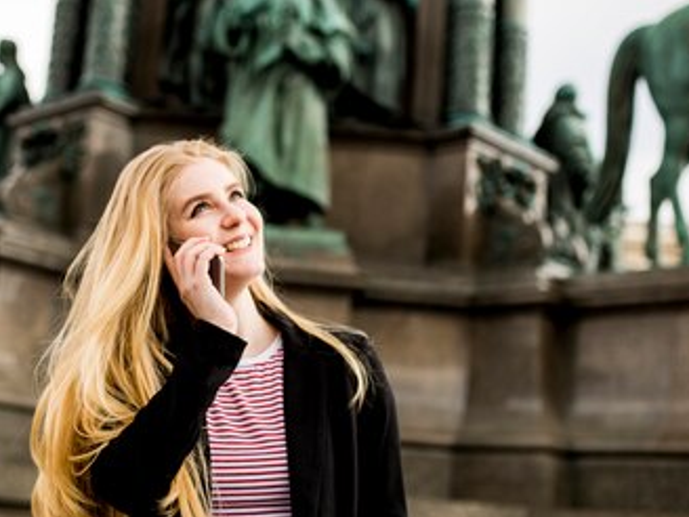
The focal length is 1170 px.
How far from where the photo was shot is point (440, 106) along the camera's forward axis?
10.5 metres

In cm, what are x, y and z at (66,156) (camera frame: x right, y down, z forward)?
(-223, -82, 922)

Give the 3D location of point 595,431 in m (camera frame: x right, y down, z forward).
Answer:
(1.66, 1.15, 7.90)

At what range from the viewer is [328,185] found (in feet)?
31.0

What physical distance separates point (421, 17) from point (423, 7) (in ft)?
0.41

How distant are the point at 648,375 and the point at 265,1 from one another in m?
3.99

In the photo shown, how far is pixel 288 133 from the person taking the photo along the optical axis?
8.90 m

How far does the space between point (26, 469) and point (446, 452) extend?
9.79 feet

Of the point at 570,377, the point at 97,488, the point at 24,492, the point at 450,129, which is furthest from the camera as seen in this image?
the point at 450,129

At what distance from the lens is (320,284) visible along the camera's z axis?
8277 millimetres

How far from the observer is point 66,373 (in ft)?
5.96

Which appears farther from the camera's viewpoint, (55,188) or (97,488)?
(55,188)

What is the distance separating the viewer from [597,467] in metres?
7.76

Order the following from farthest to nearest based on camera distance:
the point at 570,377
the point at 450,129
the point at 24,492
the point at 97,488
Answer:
the point at 450,129, the point at 570,377, the point at 24,492, the point at 97,488

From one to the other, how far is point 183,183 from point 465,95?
850 cm

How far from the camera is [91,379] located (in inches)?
69.9

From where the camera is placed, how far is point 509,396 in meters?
8.26

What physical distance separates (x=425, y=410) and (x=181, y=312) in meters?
6.58

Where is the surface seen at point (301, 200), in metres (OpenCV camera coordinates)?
(-0.33, -0.44, 8.96)

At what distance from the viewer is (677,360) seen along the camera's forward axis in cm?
777

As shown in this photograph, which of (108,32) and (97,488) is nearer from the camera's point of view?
(97,488)

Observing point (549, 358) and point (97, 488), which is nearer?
point (97, 488)

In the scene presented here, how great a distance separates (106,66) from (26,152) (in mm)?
1044
